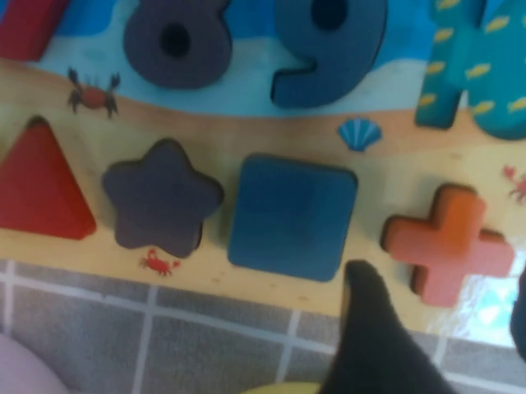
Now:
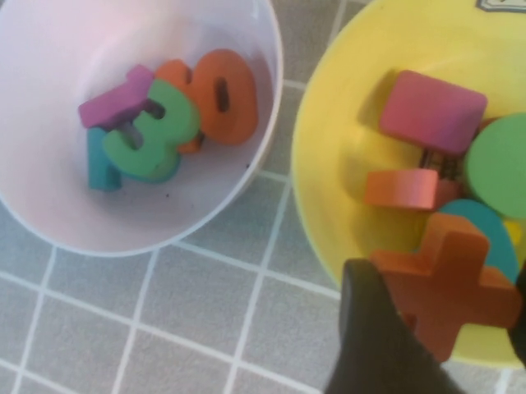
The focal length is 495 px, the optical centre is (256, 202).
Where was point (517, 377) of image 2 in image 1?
out of view
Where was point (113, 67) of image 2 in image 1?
out of view
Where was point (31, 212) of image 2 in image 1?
out of view
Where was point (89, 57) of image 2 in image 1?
out of view
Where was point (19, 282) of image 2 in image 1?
out of view
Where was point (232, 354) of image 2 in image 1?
out of view
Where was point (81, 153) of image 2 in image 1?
out of view
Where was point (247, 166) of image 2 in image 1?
out of view
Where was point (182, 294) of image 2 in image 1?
out of view
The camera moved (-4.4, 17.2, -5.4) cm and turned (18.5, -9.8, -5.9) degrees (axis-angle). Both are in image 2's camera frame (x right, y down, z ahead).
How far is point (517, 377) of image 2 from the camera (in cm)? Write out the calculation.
Match in image 1: out of view, so can't triangulate
Estimated depth ≈ 17.9 cm
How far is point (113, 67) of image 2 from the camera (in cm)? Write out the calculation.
Match in image 1: out of view, so can't triangulate
Estimated depth ≈ 22.9 cm
